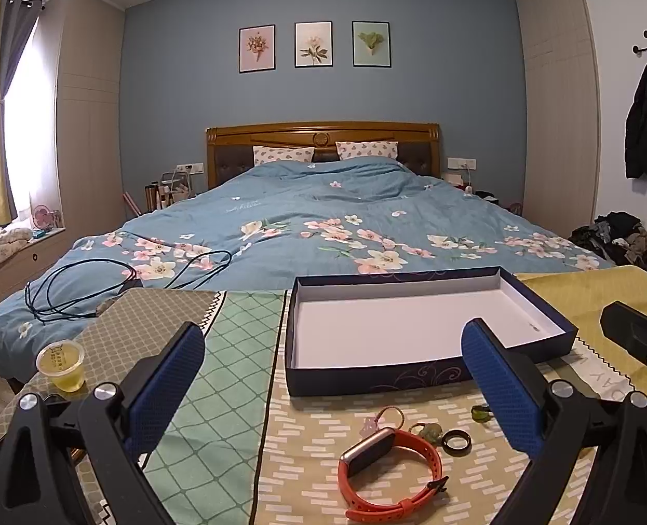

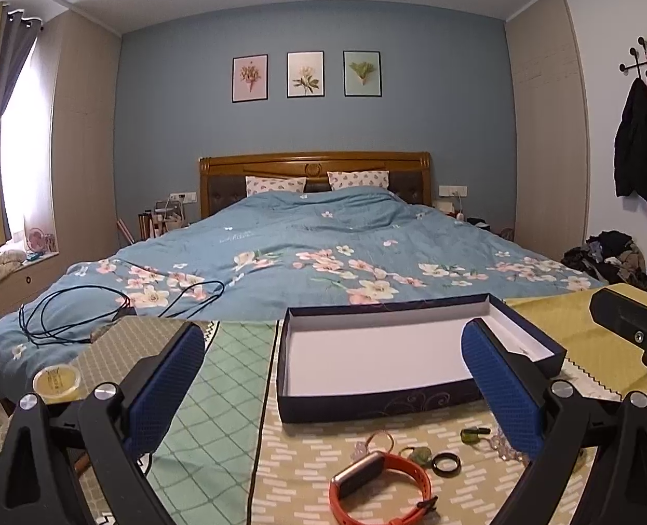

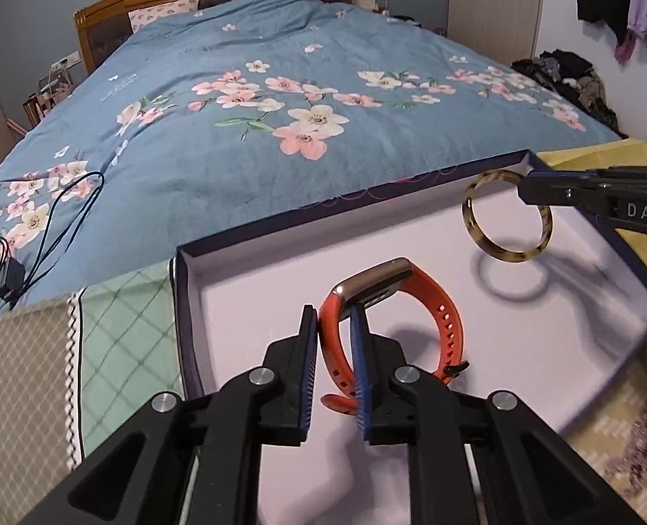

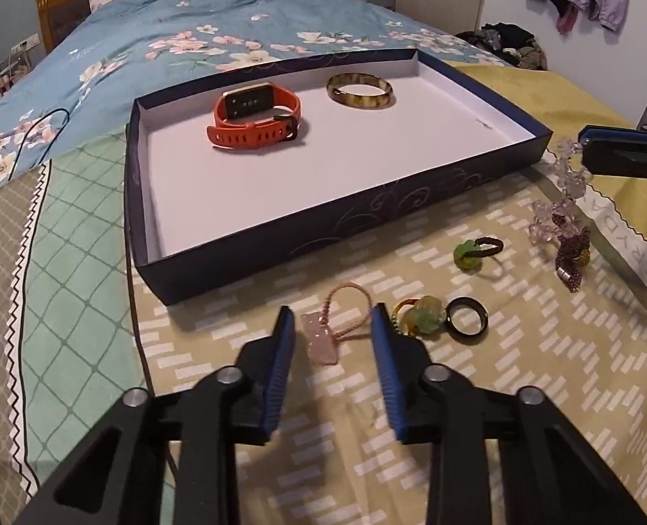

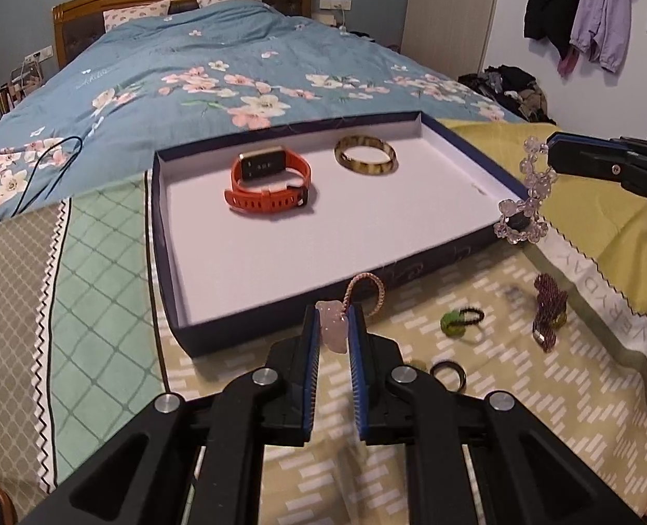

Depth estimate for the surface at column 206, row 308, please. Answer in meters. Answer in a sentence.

The camera's distance to the surface at column 206, row 308 comes out to 0.18 metres.

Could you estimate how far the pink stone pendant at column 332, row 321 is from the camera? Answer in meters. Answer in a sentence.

The pink stone pendant at column 332, row 321 lies at roughly 0.13 metres from the camera.

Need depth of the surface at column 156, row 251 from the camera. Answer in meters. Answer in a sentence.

The range from the camera to the surface at column 156, row 251 is 0.17 metres.

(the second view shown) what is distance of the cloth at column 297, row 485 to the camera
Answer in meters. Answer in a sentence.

In camera coordinates, the cloth at column 297, row 485 has a depth of 0.19 metres.

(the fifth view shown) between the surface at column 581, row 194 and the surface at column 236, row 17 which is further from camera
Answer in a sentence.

Given the surface at column 581, row 194 and the surface at column 236, row 17, the farther one from the lens is the surface at column 236, row 17.

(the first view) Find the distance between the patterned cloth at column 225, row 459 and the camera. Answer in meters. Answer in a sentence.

From where the picture was taken, the patterned cloth at column 225, row 459 is about 0.19 metres away.

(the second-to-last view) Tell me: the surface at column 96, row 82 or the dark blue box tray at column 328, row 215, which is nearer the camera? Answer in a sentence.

Comparing the surface at column 96, row 82 with the dark blue box tray at column 328, row 215, the nearer to the camera is the dark blue box tray at column 328, row 215.

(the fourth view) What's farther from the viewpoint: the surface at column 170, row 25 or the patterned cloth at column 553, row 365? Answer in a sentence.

Between the patterned cloth at column 553, row 365 and the surface at column 170, row 25, the one that lies farther from the camera is the surface at column 170, row 25.

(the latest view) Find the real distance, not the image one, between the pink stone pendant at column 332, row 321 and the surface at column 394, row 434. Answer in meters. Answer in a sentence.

The 3D distance between the pink stone pendant at column 332, row 321 and the surface at column 394, row 434 comes to 0.07 metres.

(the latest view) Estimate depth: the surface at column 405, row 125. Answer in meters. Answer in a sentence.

The estimated depth of the surface at column 405, row 125 from the camera is 0.34 metres.

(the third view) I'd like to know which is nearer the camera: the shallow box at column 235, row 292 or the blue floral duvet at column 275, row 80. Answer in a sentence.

Comparing the shallow box at column 235, row 292 with the blue floral duvet at column 275, row 80, the nearer to the camera is the shallow box.

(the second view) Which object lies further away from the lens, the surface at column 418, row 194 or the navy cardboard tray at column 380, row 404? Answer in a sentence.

In terms of distance to the camera, between the surface at column 418, row 194 and the navy cardboard tray at column 380, row 404 the larger belongs to the surface at column 418, row 194.

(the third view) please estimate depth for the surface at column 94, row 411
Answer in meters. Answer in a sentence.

The surface at column 94, row 411 appears at a camera distance of 0.15 metres.

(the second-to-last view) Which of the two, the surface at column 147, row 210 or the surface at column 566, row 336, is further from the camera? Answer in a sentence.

Between the surface at column 147, row 210 and the surface at column 566, row 336, the more distant from the lens is the surface at column 147, row 210.

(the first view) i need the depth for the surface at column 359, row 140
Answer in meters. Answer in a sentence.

The camera is separated from the surface at column 359, row 140 by 2.23 metres.

